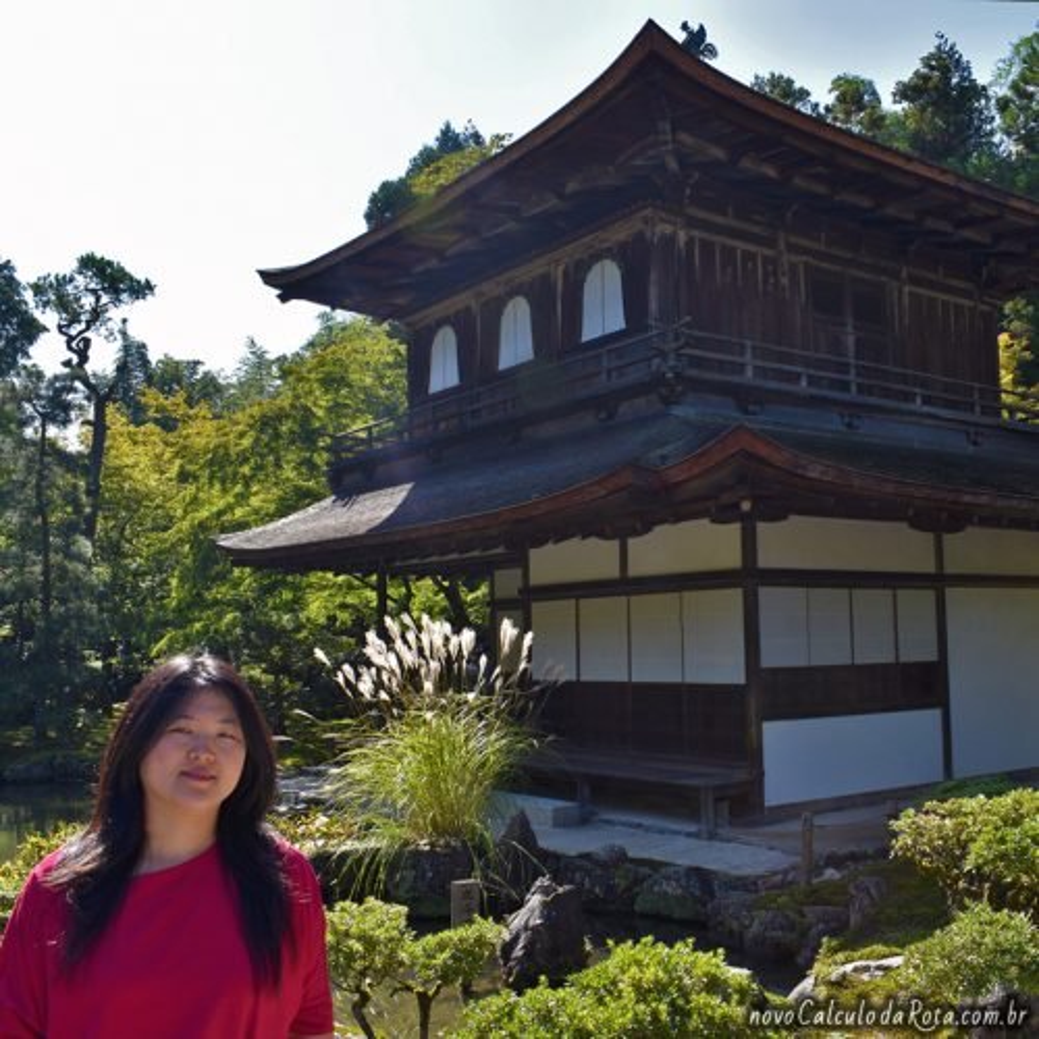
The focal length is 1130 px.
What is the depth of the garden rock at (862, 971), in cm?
515.6
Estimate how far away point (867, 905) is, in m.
6.37
